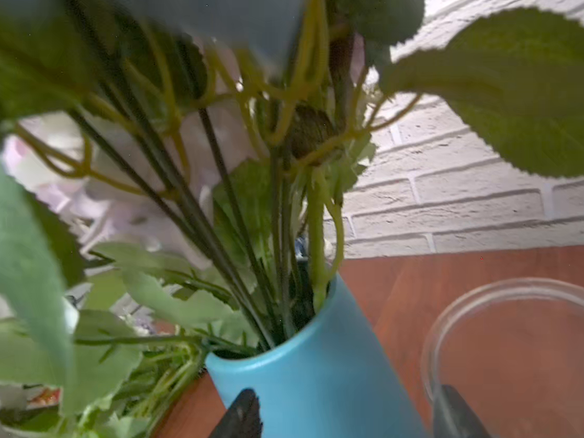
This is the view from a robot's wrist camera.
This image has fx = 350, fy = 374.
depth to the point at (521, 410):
0.278 metres
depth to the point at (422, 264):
0.510 metres
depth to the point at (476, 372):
0.326 metres
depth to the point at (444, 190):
0.495 metres
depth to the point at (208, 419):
0.466 metres
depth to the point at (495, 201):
0.456 metres
